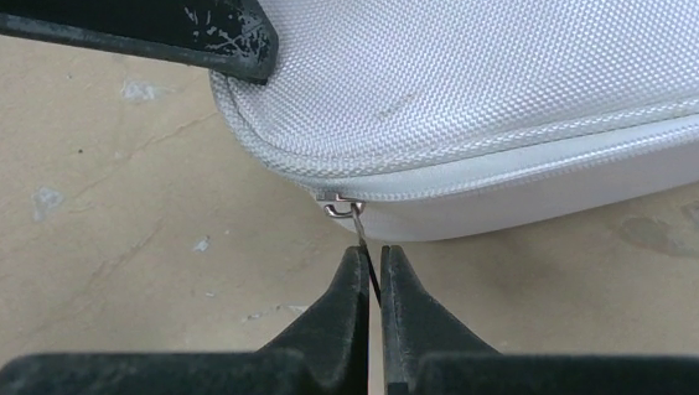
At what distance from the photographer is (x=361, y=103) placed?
0.142m

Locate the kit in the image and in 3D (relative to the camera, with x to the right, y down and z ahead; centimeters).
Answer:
(543, 31), at (5.0, -4.3, 13.6)

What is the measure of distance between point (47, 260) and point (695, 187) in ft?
0.963

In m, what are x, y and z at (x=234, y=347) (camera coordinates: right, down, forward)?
(-0.049, 0.065, 0.236)

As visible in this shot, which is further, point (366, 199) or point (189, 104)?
point (189, 104)

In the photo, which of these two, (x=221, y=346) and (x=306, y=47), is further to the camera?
(x=221, y=346)

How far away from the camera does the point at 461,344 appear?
0.079 metres

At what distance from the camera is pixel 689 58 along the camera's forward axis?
0.417ft

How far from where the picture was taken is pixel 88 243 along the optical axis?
10.25 inches

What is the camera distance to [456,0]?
0.146 metres

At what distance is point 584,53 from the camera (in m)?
0.131

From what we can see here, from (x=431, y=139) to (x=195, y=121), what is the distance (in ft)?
0.536

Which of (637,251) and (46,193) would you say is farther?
(46,193)

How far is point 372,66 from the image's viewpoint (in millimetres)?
145

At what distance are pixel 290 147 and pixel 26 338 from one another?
19.1 cm

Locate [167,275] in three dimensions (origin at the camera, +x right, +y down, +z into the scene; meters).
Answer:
(-0.082, 0.035, 0.250)

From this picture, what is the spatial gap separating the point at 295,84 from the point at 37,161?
189mm

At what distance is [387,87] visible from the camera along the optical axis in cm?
14.2
